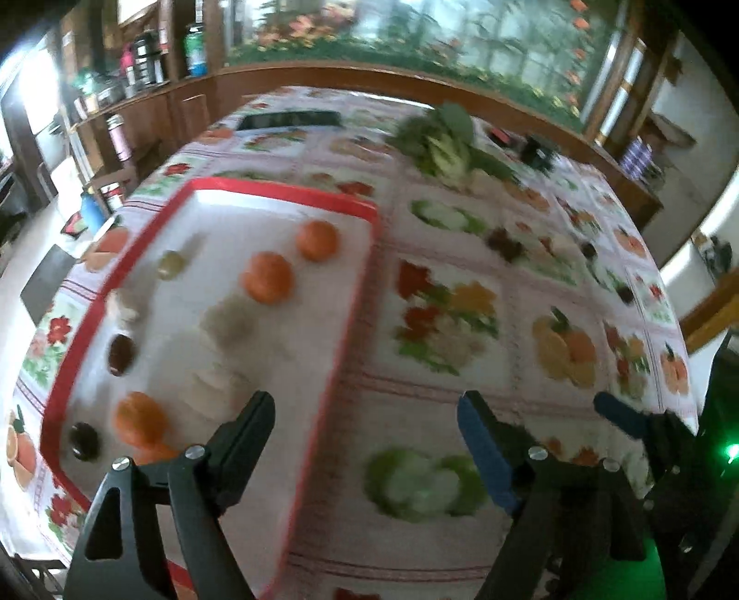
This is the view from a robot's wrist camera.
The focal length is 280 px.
Q: Given a maximum jaw aperture of 20mm, is the orange at (317, 240) narrow enough to be grasped between the jaws?
A: No.
Q: In which horizontal direction must the red-rimmed tray at (211, 205) be translated to be centred in the frame?
A: Right.
Q: Tell me the move, in the camera's own directions (left/right, up/down, forward/back), that brings the orange at (317, 240) to where the red-rimmed tray at (211, 205) is.
A: Left: 121mm, up: 58mm, forward: 40mm.
